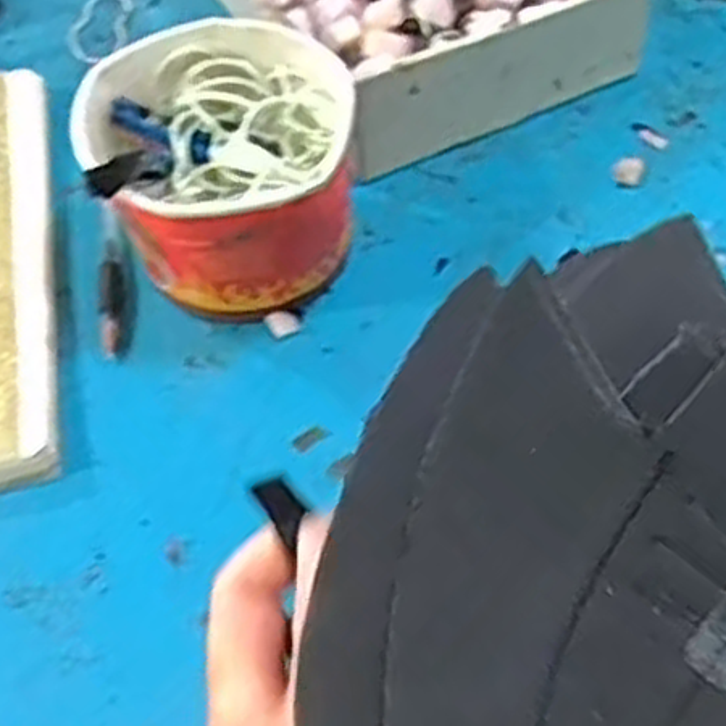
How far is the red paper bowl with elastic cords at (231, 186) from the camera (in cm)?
49.9
